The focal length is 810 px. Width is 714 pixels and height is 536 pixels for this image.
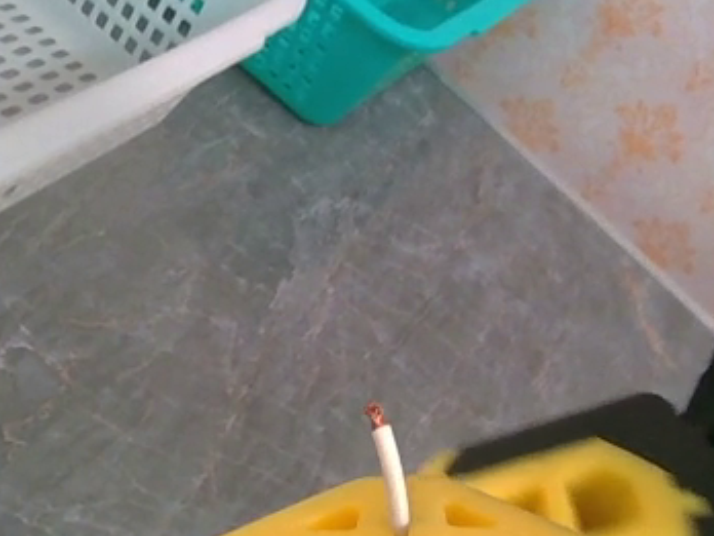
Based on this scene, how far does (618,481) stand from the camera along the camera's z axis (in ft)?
0.404

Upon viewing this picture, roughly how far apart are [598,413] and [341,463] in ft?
0.767

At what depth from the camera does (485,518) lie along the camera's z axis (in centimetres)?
8.2

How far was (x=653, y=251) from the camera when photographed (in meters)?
0.628

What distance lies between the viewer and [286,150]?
1.482 feet

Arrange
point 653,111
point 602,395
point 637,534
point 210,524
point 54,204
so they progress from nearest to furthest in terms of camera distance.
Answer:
point 637,534, point 210,524, point 54,204, point 602,395, point 653,111

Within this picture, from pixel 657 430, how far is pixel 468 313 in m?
0.314

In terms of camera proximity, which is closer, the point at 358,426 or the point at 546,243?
the point at 358,426

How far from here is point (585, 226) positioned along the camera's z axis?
53.9 cm

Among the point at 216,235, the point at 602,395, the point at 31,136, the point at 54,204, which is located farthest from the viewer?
the point at 602,395

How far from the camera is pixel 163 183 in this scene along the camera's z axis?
39.9 centimetres

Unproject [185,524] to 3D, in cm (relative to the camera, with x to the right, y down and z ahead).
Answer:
(-6.4, 9.5, 31.0)

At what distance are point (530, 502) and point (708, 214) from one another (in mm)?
524

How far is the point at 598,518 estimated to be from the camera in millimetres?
125

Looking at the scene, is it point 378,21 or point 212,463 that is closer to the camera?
point 212,463

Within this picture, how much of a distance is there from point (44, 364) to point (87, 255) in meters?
0.056

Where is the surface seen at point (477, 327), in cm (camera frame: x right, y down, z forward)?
(6.5, 3.2, 43.9)

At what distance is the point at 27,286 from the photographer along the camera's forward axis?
13.26 inches

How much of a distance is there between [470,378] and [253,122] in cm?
18.5

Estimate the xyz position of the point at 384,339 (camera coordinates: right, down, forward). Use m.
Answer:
(0.014, 0.035, 0.405)

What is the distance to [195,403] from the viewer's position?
34.0cm

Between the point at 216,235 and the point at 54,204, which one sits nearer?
the point at 54,204

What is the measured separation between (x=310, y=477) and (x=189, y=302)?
0.094 meters
